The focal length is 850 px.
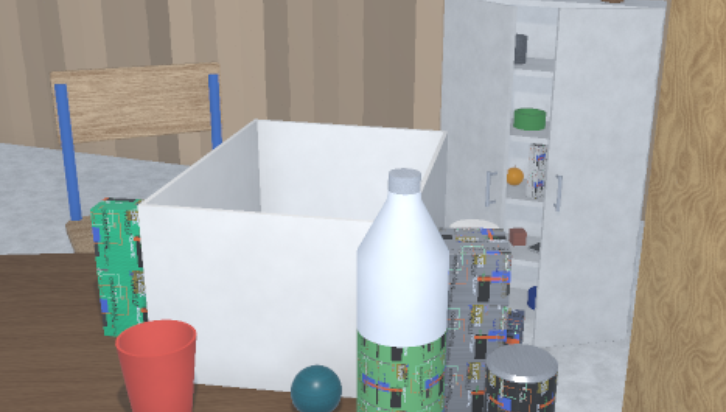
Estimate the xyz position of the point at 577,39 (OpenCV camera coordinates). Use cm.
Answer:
(57.9, -45.0, 224.9)

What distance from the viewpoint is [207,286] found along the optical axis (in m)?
0.981

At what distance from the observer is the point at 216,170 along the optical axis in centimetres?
117.4

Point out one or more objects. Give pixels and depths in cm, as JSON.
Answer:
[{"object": "can", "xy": [518, 406], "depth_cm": 83.0}, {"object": "cup", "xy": [159, 375], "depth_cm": 88.9}, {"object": "ball", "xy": [316, 391], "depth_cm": 92.8}]

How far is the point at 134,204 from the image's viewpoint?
3.597 feet

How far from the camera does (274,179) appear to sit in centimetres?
135.3

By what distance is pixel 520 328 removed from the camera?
98.9cm

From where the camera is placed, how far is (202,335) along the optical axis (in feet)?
3.295

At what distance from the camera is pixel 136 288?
43.71 inches

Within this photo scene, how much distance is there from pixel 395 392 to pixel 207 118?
1.690 meters

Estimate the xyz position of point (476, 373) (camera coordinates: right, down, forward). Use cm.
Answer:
(12.1, 18.0, 90.0)

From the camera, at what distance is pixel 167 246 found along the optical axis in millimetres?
974

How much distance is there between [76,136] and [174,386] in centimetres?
149.9
